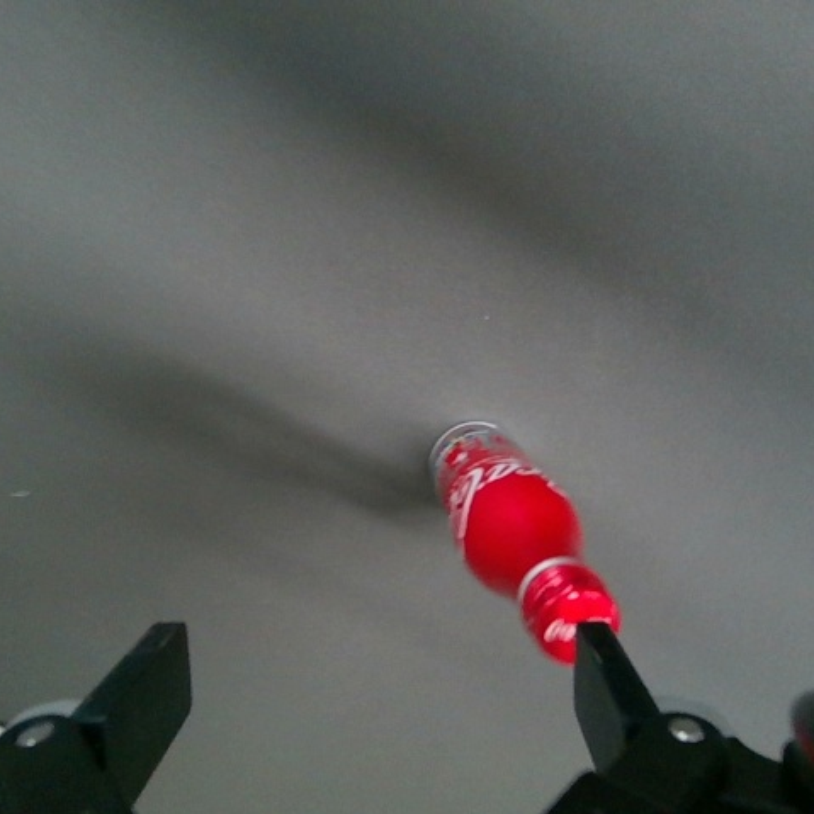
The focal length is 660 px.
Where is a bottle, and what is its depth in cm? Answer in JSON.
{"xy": [517, 536], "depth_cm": 23.1}
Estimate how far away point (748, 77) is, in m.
0.338
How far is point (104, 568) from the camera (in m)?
0.355
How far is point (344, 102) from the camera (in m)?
0.323
